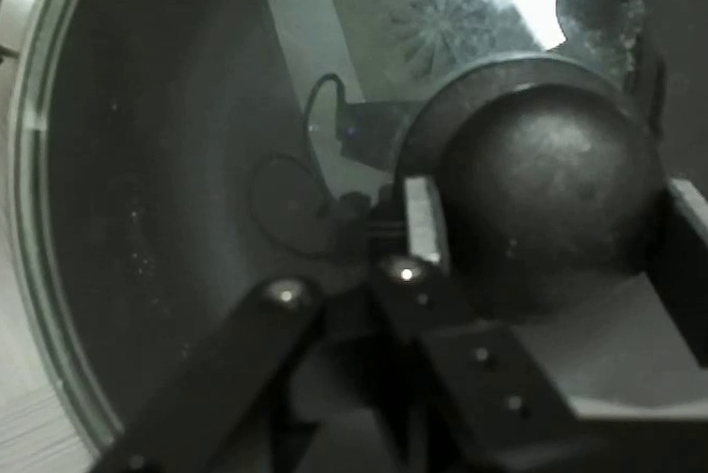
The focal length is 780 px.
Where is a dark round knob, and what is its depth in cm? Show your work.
Position in the image: (551, 168)
Endpoints: (518, 89), (582, 300)
Span in the image = √((582 - 518)² + (300 - 89)²) = 220 px
Actual span ≈ 4.5 cm
Depth = focal length × actual span / span in the image = 780 × 4.5 / 220 = 16.0 cm
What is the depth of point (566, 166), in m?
0.15
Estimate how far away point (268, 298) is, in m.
0.12
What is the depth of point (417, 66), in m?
0.22
